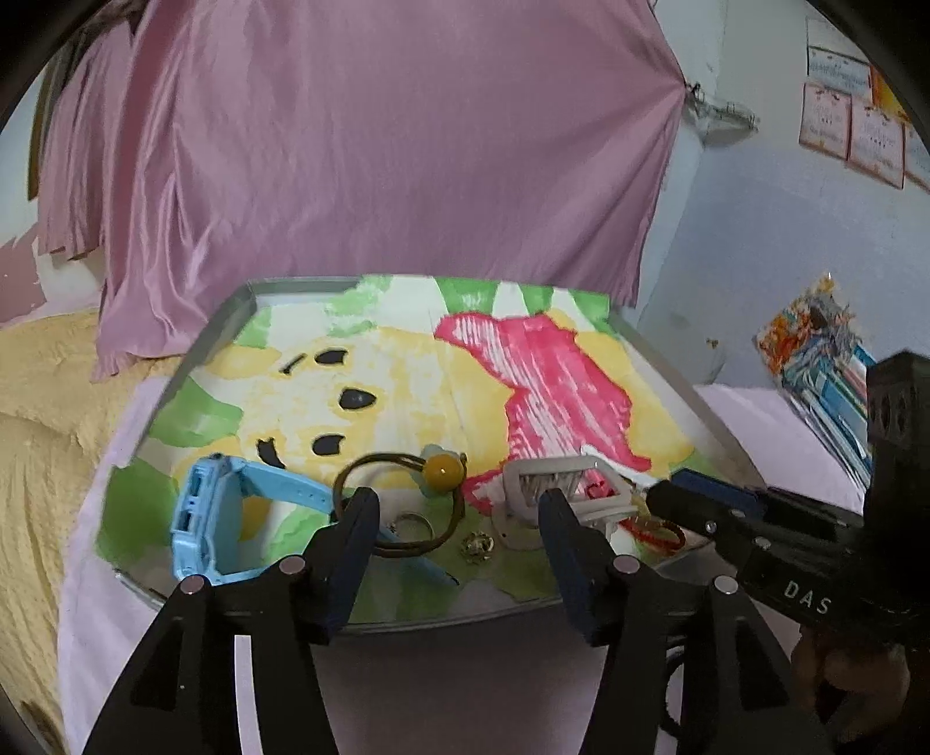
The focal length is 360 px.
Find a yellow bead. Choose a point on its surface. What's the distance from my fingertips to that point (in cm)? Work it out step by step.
Where the fingertips would meet: at (458, 498), depth ~ 13.1 cm
Yellow bead: at (443, 470), depth ~ 15.5 cm
Forward = object depth - fingertip depth = 15.5 - 13.1 = 2.4 cm
Right of the fingertips ~ -0.7 cm
Down from the fingertips ~ -0.6 cm
Straight-line distance = sqrt(forward**2 + right**2 + down**2) = sqrt(2.4**2 + (-0.7)**2 + (-0.6)**2) = 2.6 cm
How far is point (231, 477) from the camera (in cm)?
11.4
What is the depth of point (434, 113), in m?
0.637
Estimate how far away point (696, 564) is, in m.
0.161
